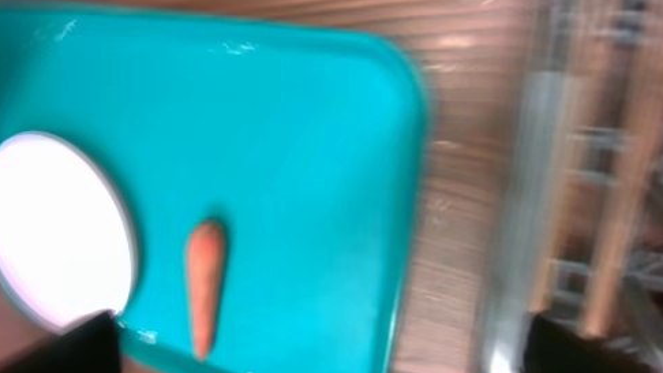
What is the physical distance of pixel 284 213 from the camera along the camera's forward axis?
324 millimetres

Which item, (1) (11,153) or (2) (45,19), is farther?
(1) (11,153)

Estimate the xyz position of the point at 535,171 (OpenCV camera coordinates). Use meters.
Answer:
(0.098, -0.007, 0.216)

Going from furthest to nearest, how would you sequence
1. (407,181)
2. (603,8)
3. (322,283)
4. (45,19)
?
1. (45,19)
2. (322,283)
3. (407,181)
4. (603,8)

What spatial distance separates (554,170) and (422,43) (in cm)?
10.4

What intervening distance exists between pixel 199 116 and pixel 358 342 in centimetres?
20.5

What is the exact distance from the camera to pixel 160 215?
0.37 metres

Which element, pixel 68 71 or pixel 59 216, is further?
pixel 59 216

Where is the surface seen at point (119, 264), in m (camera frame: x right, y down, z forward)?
(-0.188, 0.069, 0.388)

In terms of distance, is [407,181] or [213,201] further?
[213,201]

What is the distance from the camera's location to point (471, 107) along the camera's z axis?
263 millimetres

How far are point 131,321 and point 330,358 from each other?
0.20 meters

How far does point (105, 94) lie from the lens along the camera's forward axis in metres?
0.36

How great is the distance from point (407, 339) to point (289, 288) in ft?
0.30

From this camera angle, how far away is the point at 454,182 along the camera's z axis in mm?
278

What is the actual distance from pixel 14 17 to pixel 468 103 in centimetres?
38.8

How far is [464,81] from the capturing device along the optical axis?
0.857 ft

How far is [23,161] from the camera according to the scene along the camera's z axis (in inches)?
15.51

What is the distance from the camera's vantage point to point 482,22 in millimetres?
250

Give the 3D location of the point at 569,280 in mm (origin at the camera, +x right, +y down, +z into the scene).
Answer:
(134, 53, 253)

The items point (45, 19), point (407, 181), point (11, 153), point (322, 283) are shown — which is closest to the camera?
point (407, 181)

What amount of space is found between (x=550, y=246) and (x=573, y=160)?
0.163 ft

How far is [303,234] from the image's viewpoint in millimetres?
323
